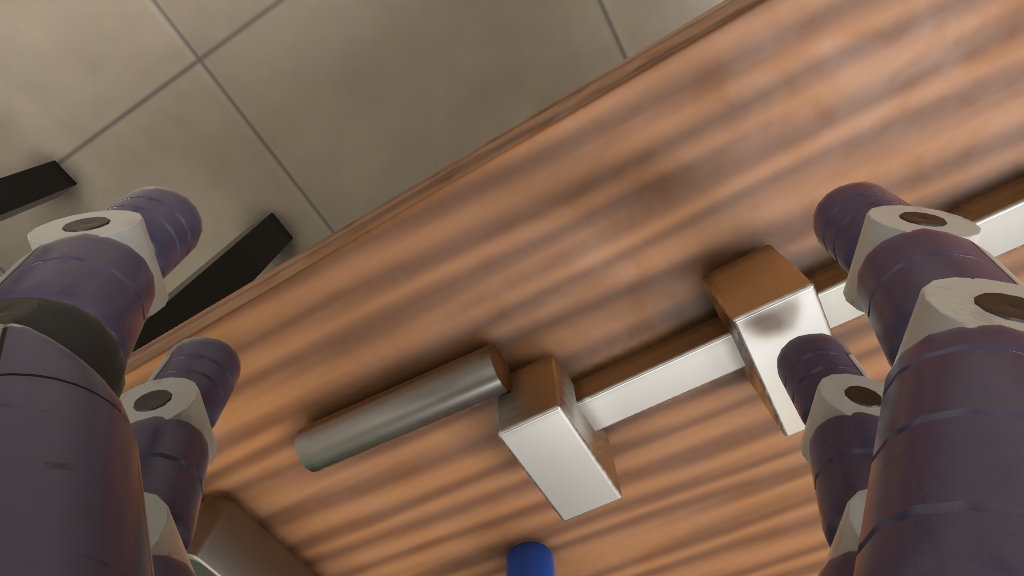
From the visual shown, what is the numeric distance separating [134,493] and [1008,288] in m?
0.16

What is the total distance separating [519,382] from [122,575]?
23.1cm

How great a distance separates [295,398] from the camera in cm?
30.8

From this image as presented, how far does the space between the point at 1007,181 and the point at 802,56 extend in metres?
0.12

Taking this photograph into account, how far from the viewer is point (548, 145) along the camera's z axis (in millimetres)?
246

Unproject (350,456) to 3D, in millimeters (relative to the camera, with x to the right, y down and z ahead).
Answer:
(-87, 91, 297)

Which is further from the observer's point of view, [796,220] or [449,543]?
[449,543]

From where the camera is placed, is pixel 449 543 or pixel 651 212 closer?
pixel 651 212

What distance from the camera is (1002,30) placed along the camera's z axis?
0.741ft

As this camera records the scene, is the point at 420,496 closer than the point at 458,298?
No

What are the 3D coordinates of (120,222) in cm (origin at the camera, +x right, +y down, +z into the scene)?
(-10.6, -1.8, 15.0)

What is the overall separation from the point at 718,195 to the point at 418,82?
76.2cm

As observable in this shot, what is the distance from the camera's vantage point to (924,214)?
5.93 inches

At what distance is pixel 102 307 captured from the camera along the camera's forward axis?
118 mm

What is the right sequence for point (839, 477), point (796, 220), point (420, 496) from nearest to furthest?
1. point (839, 477)
2. point (796, 220)
3. point (420, 496)

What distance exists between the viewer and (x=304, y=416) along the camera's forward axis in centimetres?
31.4

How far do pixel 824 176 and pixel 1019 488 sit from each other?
0.22m

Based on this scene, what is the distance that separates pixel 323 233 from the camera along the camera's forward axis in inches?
40.59

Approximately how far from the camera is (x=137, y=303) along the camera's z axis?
0.436 feet

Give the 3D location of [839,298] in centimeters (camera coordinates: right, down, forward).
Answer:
(15.5, 0.5, 26.1)

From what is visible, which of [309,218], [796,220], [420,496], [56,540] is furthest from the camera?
[309,218]

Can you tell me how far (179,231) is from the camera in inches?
6.83

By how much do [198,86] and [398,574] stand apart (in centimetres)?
87.4
